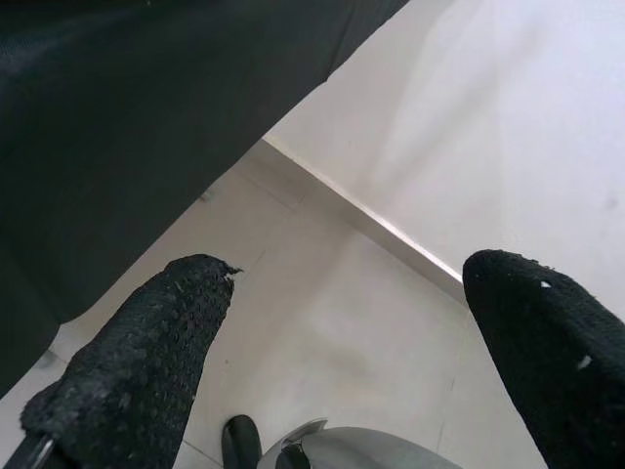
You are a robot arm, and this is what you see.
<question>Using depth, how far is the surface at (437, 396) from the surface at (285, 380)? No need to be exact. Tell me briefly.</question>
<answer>approx 36 cm</answer>
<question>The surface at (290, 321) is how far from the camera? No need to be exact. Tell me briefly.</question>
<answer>About 82 cm from the camera.</answer>
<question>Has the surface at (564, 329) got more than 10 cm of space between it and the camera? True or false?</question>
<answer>False</answer>
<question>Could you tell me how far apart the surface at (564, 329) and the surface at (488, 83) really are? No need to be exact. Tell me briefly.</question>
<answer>Just about 73 cm.</answer>
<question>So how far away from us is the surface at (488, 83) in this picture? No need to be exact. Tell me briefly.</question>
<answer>The camera is 69 cm from the surface at (488, 83).</answer>
